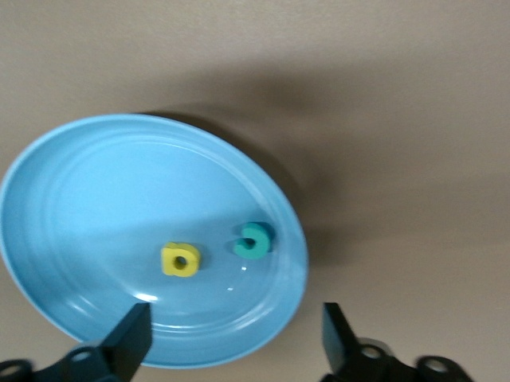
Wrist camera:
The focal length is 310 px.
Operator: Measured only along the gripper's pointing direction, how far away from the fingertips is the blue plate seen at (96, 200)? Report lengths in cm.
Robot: approximately 4.3 centimetres
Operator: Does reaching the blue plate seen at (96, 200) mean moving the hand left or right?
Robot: left
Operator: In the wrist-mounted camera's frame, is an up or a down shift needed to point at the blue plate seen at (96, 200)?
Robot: up
